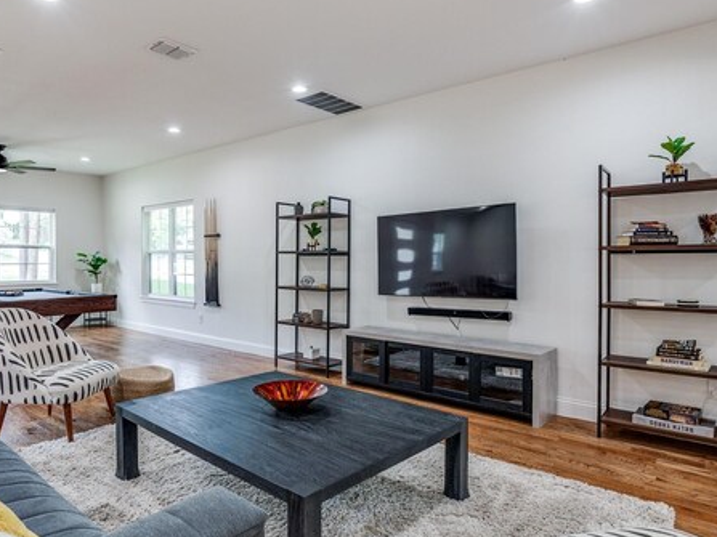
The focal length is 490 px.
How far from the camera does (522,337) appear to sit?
4.10m

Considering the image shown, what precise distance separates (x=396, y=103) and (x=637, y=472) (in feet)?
11.5

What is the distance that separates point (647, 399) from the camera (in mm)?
3596

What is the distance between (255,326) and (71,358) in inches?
106

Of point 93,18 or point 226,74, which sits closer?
point 93,18

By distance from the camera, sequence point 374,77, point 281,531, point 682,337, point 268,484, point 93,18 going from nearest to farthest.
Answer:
point 268,484, point 281,531, point 93,18, point 682,337, point 374,77

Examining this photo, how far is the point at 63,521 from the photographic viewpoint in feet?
4.47

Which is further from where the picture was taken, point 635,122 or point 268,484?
point 635,122

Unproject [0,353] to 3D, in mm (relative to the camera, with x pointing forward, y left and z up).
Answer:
(2847, 2205, -523)

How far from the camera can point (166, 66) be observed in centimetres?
375

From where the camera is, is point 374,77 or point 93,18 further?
point 374,77

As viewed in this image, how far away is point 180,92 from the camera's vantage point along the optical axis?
4320 millimetres

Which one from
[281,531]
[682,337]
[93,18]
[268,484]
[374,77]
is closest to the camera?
[268,484]

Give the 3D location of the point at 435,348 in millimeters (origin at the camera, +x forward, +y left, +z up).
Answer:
(4099, -609, -652)

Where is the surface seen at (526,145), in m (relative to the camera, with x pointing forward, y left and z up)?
(4.07, -1.32, 0.98)

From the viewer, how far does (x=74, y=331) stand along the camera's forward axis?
7671 millimetres

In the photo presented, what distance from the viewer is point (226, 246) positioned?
250 inches

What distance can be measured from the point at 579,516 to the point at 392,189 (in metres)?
3.19

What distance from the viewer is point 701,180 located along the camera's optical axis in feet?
10.5

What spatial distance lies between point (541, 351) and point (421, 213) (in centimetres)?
153

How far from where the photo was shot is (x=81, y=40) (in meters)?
3.22

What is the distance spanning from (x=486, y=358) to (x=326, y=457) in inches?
87.2

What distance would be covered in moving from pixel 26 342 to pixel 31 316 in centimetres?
22
